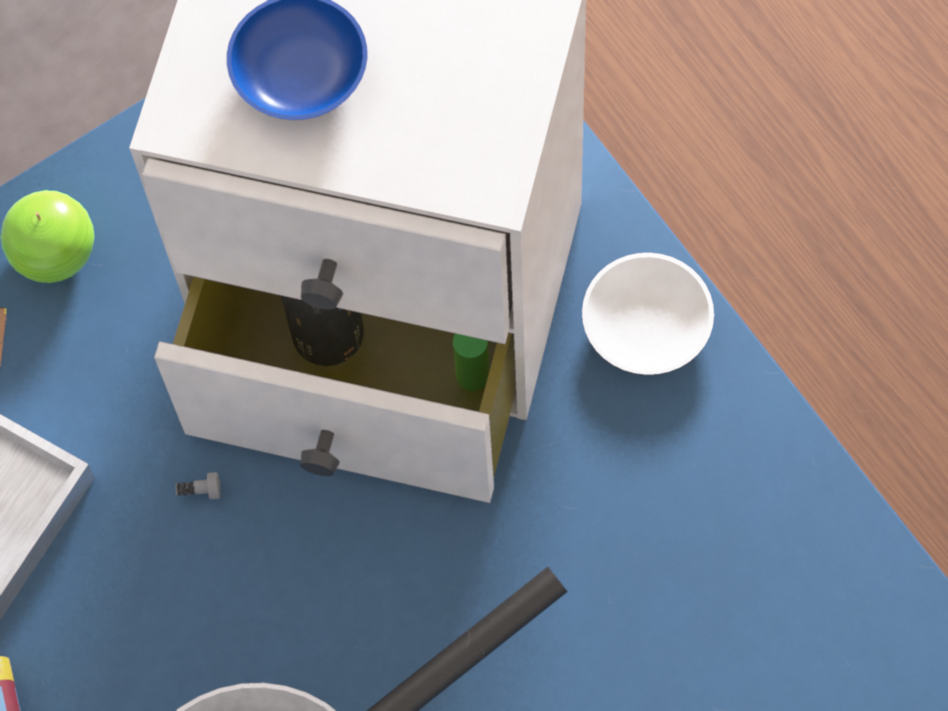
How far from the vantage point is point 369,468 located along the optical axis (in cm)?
179.6

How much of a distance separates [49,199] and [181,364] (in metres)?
0.230

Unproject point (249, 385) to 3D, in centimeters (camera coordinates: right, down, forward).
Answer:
(-15.1, 2.0, 169.3)

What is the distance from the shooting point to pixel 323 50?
1.568 m

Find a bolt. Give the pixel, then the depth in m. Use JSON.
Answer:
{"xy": [201, 487], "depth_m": 1.807}

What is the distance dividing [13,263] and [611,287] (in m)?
0.440

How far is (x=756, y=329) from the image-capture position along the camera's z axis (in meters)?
2.659

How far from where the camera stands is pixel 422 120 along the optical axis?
1553mm

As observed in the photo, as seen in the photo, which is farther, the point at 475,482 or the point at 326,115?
the point at 475,482

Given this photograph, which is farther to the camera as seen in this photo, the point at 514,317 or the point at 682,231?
the point at 682,231

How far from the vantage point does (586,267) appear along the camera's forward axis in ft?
6.156

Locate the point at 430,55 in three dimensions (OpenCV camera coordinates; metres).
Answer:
(-0.027, -0.187, 1.569)

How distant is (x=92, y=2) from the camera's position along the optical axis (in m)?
2.262

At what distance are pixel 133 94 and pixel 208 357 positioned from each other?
0.809 meters

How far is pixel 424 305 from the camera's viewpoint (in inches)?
64.64

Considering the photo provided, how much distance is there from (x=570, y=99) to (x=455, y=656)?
0.374 m

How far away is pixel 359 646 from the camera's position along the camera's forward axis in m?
1.775

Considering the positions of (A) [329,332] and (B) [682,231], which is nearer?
(A) [329,332]

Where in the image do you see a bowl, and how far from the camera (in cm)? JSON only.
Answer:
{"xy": [296, 58], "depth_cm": 156.7}
